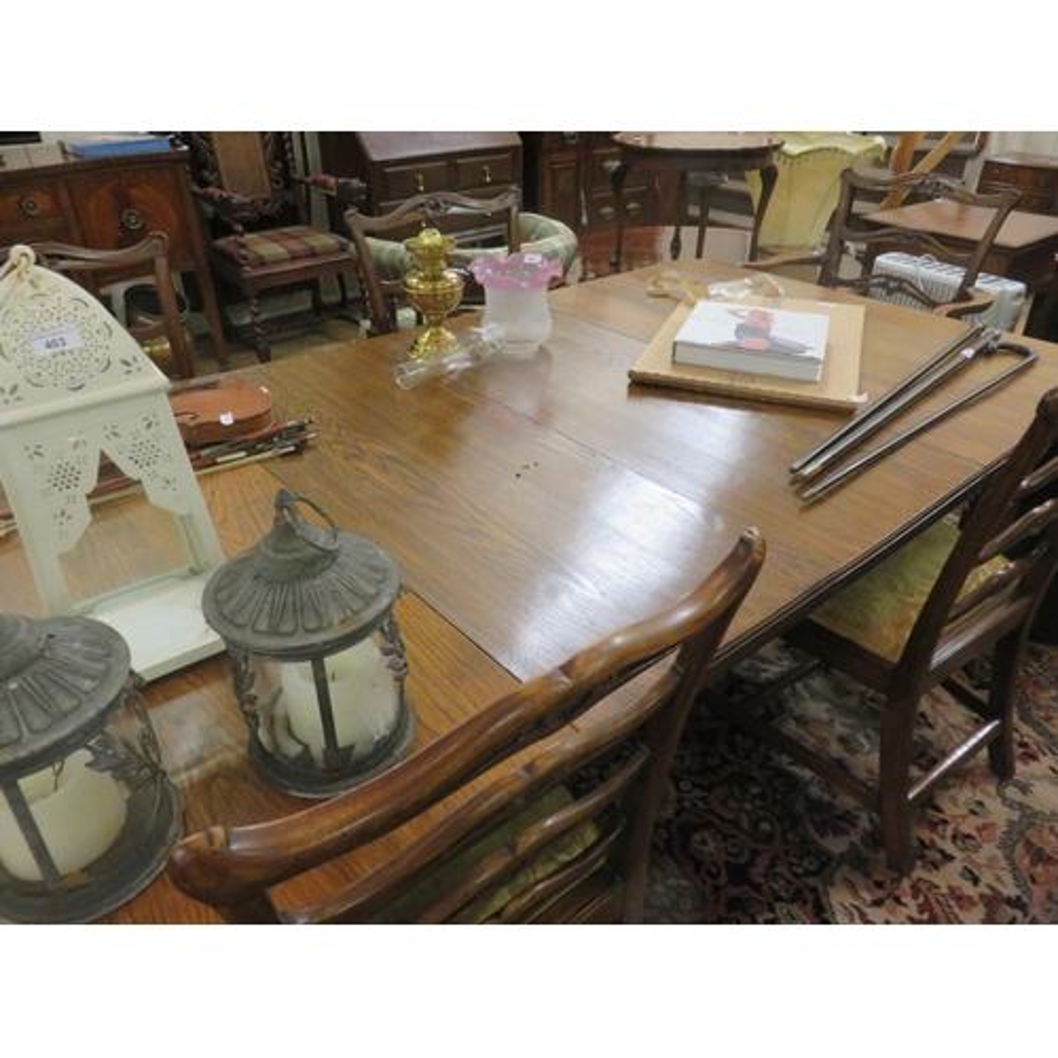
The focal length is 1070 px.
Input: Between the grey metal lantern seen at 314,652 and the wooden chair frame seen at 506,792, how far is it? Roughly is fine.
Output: 0.19 m.
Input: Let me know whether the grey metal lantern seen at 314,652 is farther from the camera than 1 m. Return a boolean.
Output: False
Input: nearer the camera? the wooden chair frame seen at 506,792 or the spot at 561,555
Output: The wooden chair frame seen at 506,792.
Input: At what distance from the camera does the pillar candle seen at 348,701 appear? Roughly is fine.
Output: 0.92 m.
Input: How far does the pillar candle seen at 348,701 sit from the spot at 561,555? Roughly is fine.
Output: 0.34 m.
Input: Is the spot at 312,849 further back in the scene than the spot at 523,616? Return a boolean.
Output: False
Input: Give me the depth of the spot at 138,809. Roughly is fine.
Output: 0.89 m.
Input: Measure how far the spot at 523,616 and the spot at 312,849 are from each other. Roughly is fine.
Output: 0.44 m.
